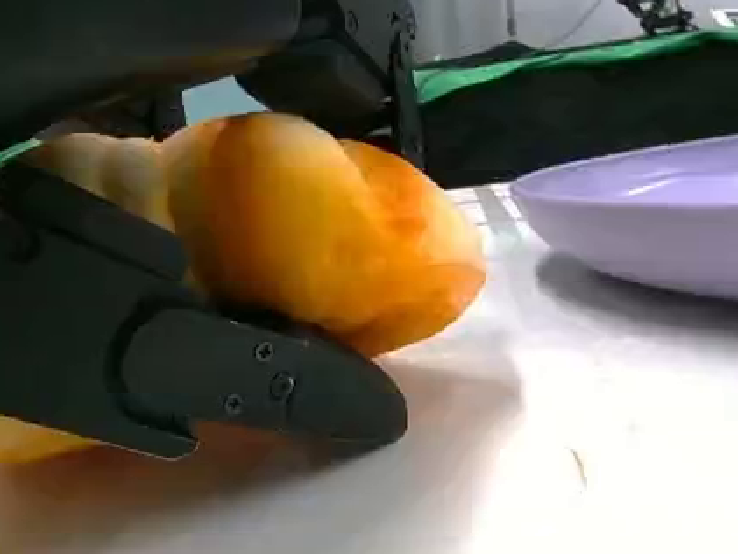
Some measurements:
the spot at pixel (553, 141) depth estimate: 80.2 centimetres
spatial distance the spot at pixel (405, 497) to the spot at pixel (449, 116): 77.8 centimetres
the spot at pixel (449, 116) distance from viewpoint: 84.9 centimetres
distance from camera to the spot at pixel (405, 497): 11.3 centimetres
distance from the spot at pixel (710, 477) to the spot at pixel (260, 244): 7.7 centimetres
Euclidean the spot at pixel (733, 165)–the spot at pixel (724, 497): 22.0 centimetres
